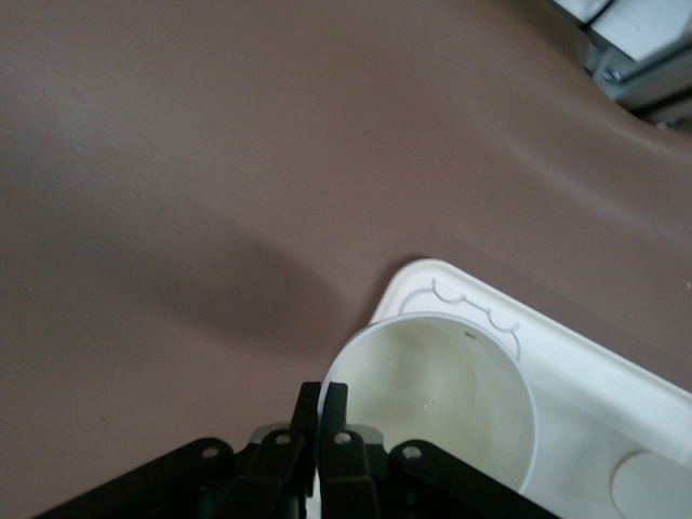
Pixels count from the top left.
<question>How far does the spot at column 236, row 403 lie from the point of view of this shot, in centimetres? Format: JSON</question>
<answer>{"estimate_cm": 29.9}</answer>
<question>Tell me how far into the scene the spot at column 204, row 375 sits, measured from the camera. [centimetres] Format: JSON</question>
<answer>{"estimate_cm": 29.6}</answer>
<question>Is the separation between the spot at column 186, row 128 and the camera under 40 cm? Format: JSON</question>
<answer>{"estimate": true}</answer>
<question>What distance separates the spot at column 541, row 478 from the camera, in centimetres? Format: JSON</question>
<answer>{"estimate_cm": 32.7}</answer>
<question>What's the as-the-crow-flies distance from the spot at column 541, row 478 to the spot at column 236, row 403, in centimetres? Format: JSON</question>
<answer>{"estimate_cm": 24.4}</answer>
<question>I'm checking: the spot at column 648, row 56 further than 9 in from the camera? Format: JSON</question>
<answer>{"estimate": true}</answer>
